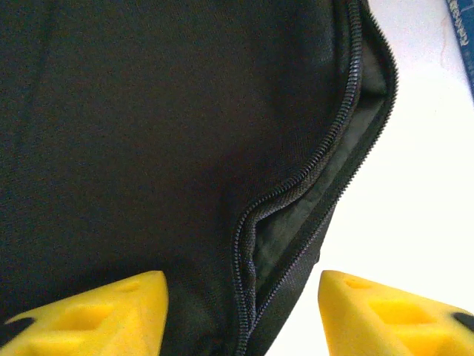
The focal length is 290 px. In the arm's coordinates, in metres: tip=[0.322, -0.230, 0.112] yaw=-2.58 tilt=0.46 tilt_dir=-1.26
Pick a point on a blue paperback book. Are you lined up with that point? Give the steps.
Blue paperback book: pixel (463, 31)
Spot straight below the gripper: (225, 232)
Gap right in the picture ~ 0.159 m
Gap up in the picture ~ 0.128 m
Picture right, in the arm's axes = (cos(yaw), sin(yaw)) = (cos(-2.58), sin(-2.58)) = (-0.846, -0.533)
Picture up, in the arm's axes = (-sin(yaw), cos(yaw)) = (0.533, -0.846)
Move = gap right * picture right + gap up * picture up = 0.159 * (-0.846, -0.533) + 0.128 * (0.533, -0.846) = (-0.066, -0.193) m
New position = tip + move = (0.322, -0.230) + (-0.066, -0.193) = (0.256, -0.423) m
Length of the move = sqrt((-0.066)**2 + (-0.193)**2) = 0.204 m
Lined up (within 0.02 m)? 0.204 >= 0.02, so no
